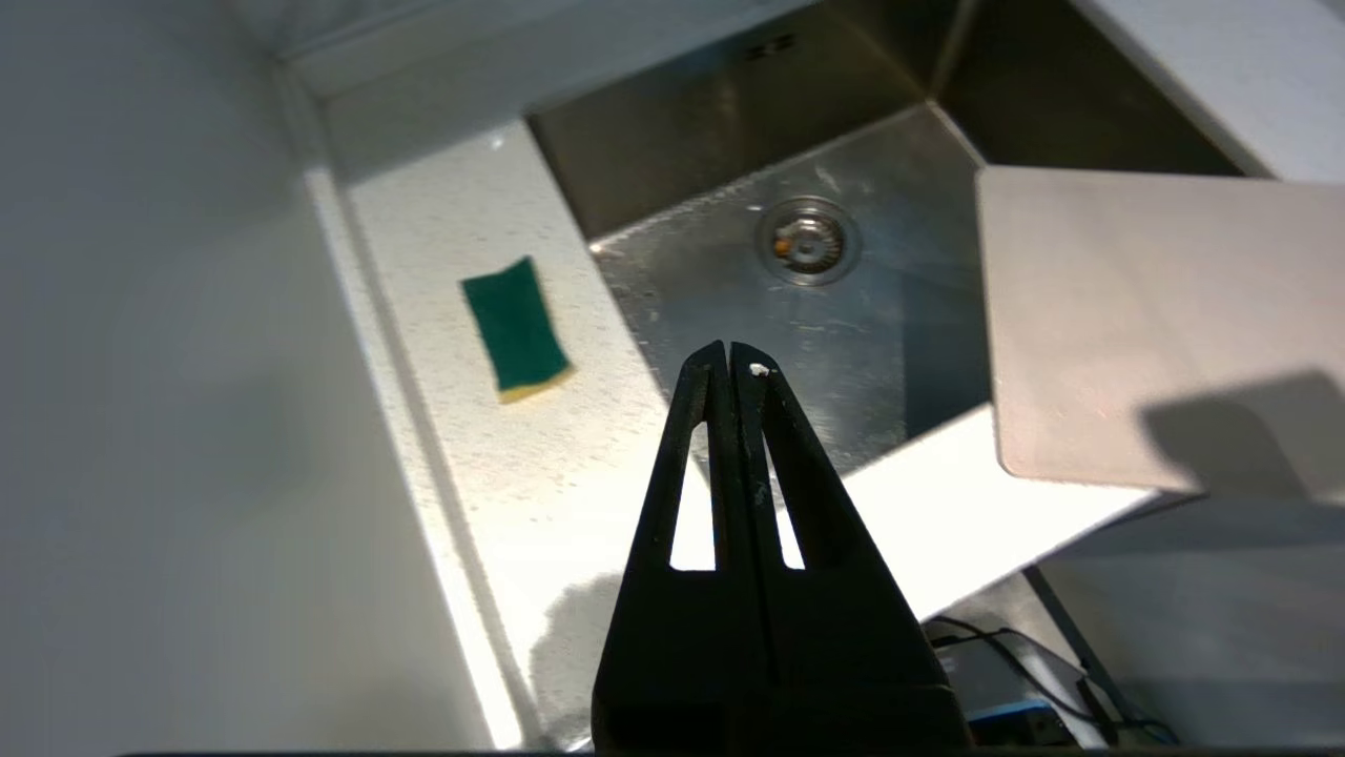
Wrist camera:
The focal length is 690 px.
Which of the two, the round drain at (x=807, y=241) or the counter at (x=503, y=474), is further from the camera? The round drain
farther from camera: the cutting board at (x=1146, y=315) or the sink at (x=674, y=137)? The sink
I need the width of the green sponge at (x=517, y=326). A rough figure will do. Approx. 50 mm
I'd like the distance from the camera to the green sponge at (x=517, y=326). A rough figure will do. Approx. 478 mm
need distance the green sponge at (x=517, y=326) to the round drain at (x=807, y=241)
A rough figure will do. Approx. 431 mm
